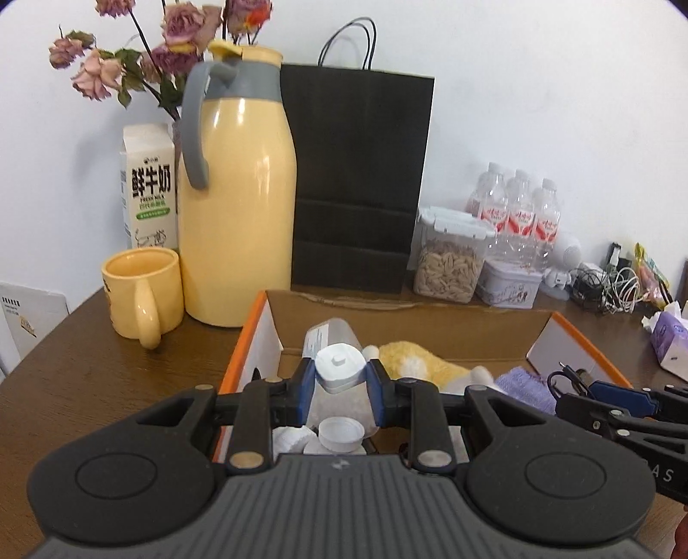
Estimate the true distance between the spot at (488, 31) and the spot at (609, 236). 21.5 in
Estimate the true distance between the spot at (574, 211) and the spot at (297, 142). 23.2 in
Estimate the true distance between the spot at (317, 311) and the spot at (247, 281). 3.6 in
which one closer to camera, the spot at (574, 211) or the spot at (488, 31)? the spot at (488, 31)
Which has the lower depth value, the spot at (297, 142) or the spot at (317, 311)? the spot at (317, 311)
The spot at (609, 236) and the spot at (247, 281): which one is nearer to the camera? the spot at (247, 281)
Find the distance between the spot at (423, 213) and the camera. 17.8 in
